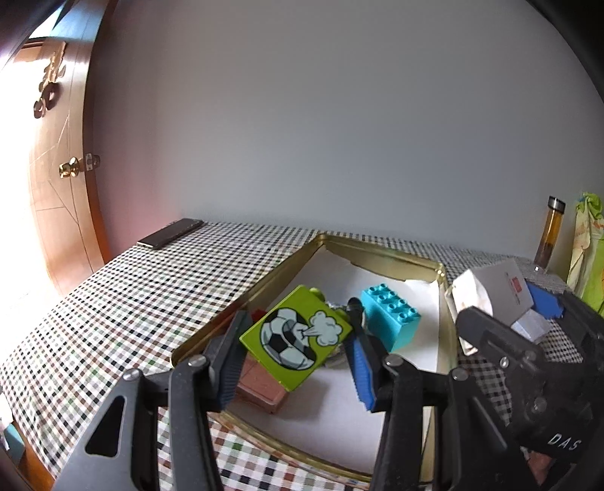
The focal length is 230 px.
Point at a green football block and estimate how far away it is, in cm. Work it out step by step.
Position in the image: (296, 336)
Opposite edges: (273, 307), (324, 362)
Size in the image = √((324 − 273)² + (362 − 307)²) = 75 px
True size ≈ 3.1 cm
Distance = focal length × true size ÷ size in the image = 230 × 3.1 ÷ 75 = 9.5 cm
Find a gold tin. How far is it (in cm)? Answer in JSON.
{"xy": [381, 254], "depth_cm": 32.4}
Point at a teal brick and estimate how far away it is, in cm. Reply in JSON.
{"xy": [391, 321], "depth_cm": 19.3}
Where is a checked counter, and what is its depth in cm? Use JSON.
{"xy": [132, 302], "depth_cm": 24.8}
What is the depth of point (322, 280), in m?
0.300
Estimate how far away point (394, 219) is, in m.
0.496
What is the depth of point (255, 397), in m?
0.138
